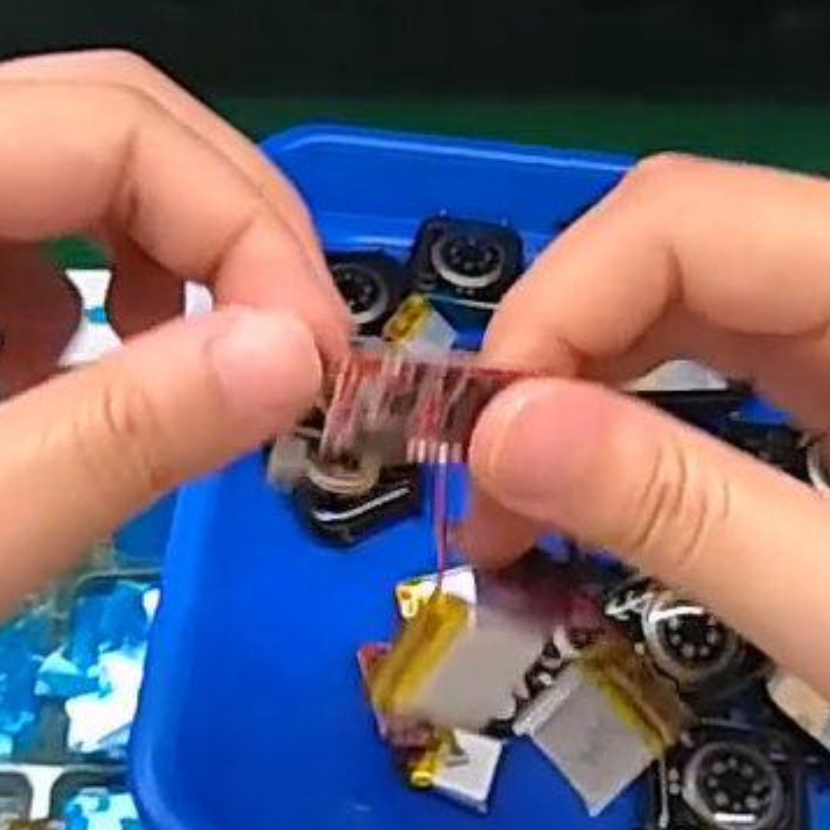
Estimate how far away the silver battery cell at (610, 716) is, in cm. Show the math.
Edge pixels: (652, 671), (554, 770)
True size ≈ 2.1 cm
Size in the image = √((652 - 554)² + (770 - 671)²) = 139 px
Focal length ≈ 1320 px
Distance = focal length × true size / size in the image = 1320 × 2.1 / 139 = 19.9 cm
